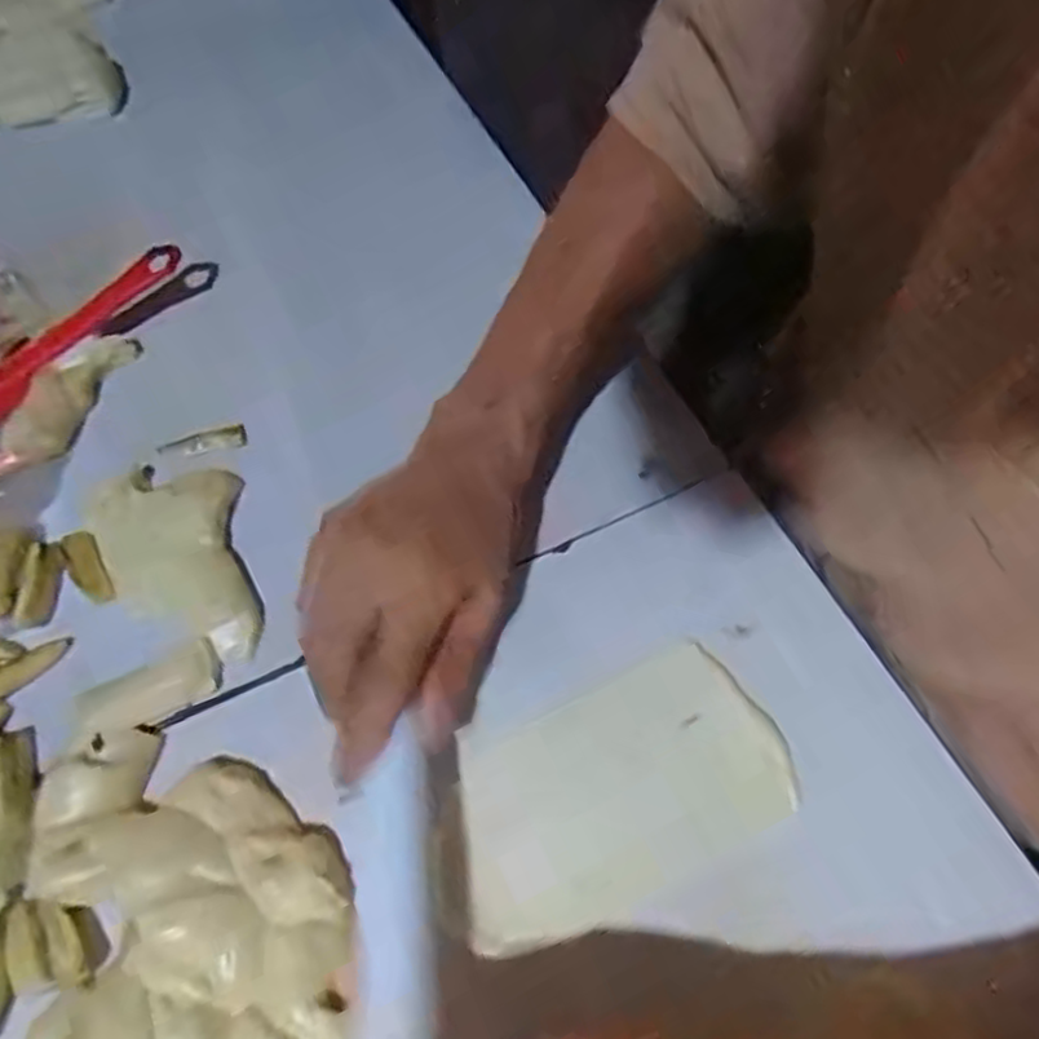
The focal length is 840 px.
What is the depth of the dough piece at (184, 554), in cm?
41.2
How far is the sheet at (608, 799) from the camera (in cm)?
36.5
